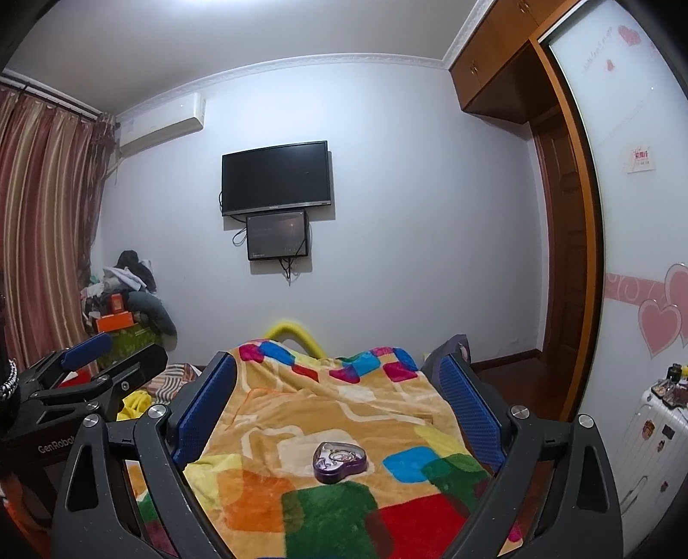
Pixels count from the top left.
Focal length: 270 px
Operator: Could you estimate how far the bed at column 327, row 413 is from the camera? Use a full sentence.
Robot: The camera is separated from the bed at column 327, row 413 by 586 mm.
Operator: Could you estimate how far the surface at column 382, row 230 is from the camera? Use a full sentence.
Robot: The camera is separated from the surface at column 382, row 230 by 1687 mm.
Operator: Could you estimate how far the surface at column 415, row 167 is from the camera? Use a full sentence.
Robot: The camera is separated from the surface at column 415, row 167 by 1638 mm.
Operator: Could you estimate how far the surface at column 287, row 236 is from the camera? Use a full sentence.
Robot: The camera is separated from the surface at column 287, row 236 by 1621 mm.
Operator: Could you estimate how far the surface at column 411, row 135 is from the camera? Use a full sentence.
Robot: The camera is separated from the surface at column 411, row 135 by 1611 mm.
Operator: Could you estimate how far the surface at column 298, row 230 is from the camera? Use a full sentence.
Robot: The camera is separated from the surface at column 298, row 230 by 1618 mm.
